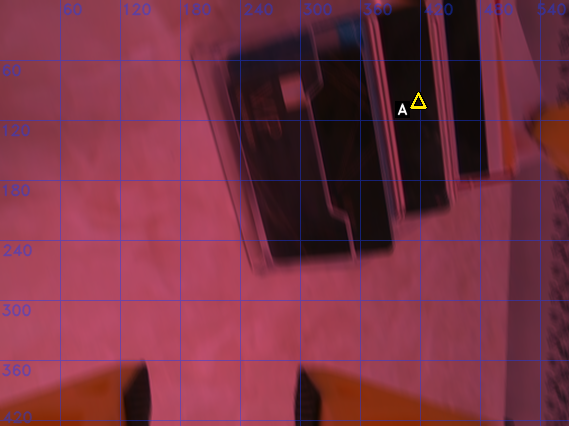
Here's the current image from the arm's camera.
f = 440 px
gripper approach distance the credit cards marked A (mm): 121
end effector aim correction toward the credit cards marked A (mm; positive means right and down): [82, -38]
